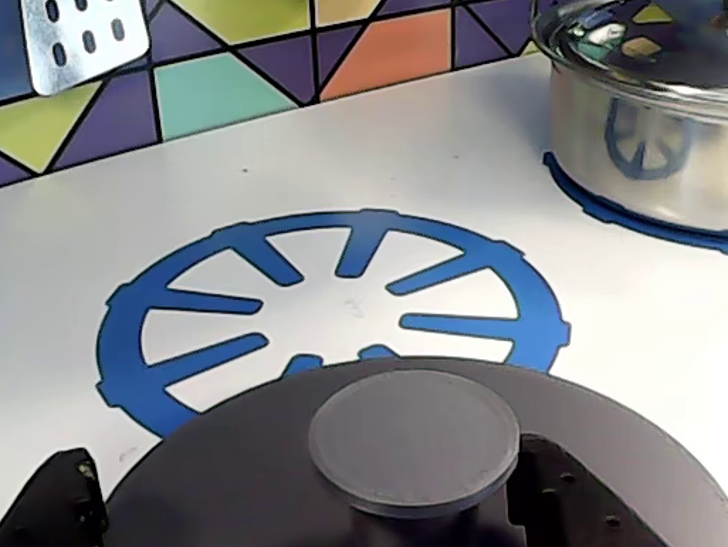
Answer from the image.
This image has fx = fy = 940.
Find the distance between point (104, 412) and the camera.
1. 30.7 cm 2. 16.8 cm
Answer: 2.
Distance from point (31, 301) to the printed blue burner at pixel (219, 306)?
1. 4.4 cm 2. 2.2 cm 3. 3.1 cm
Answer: 1.
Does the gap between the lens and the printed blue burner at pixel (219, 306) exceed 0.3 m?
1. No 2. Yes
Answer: 1.
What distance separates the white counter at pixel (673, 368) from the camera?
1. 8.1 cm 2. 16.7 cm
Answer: 2.
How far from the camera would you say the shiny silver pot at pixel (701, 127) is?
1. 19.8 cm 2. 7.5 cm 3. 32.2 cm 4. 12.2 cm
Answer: 1.
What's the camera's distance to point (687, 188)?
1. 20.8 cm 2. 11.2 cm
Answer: 1.
